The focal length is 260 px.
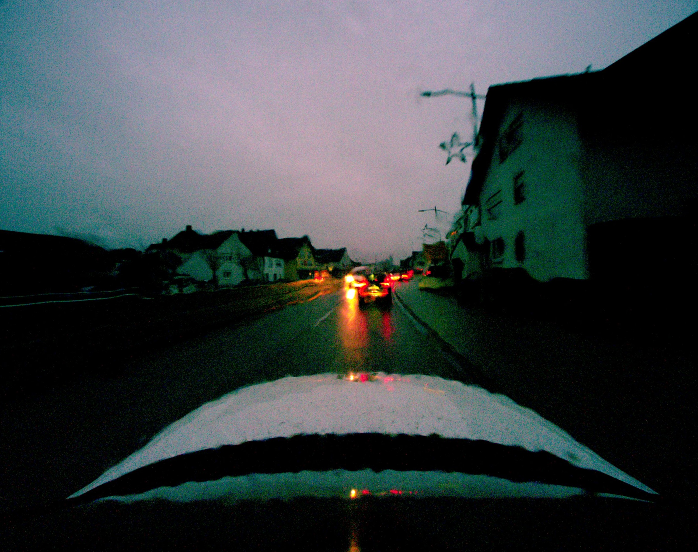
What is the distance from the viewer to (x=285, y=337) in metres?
6.73

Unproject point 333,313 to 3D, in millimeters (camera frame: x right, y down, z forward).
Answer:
(-829, 1571, 10756)

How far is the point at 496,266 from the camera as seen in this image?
16486 mm

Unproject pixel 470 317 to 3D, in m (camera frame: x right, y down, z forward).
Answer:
(3.69, 1.34, 8.29)

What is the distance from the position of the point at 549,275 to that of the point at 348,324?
8874 mm

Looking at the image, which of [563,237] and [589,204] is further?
[563,237]

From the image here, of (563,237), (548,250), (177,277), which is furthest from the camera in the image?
(177,277)

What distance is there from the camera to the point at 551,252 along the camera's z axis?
34.9ft

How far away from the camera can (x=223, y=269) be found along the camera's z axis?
4067 centimetres

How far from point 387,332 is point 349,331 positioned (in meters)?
1.05

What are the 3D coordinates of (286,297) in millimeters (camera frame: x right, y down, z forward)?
(-4467, 1527, 17260)

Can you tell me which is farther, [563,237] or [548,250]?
[548,250]

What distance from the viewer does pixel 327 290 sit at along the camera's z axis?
2673 cm

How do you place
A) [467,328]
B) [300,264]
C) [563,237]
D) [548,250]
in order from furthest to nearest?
1. [300,264]
2. [548,250]
3. [563,237]
4. [467,328]

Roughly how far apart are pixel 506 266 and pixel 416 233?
29.2ft

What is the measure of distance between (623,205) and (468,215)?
31.1m

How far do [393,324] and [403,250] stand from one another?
15.7m

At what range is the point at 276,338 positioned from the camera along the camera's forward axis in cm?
675

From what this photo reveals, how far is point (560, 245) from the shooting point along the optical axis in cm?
1000

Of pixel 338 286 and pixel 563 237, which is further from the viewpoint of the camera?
pixel 338 286

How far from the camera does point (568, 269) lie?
380 inches

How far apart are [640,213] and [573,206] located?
1772mm

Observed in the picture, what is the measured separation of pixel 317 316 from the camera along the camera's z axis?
32.5 feet
